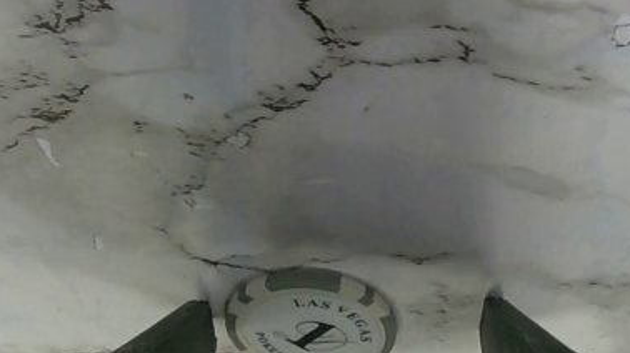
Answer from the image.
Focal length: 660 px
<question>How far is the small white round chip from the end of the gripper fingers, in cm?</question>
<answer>about 0.9 cm</answer>
